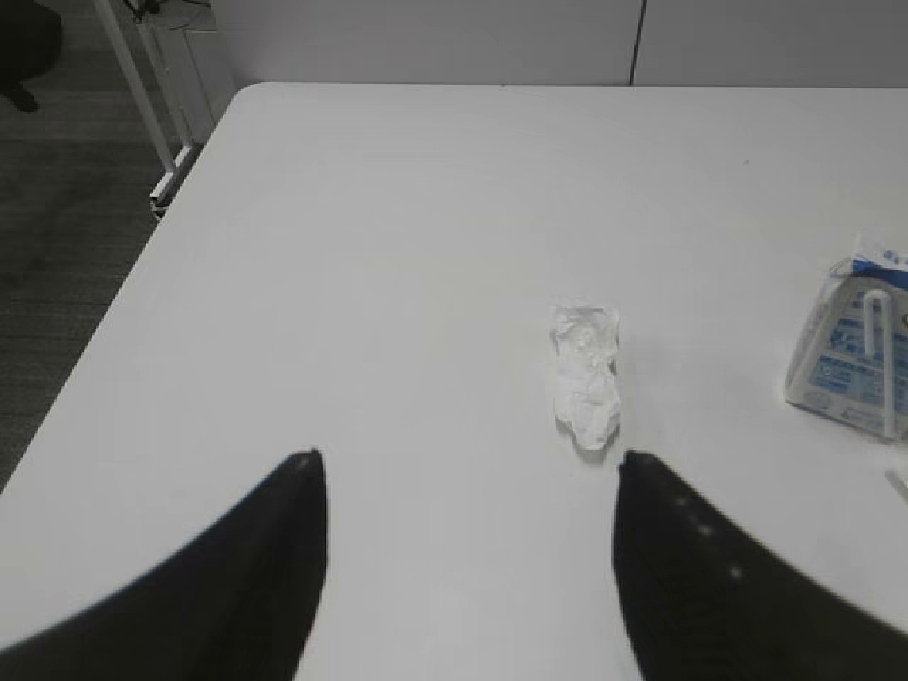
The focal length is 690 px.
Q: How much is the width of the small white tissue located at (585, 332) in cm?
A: 3.6 cm
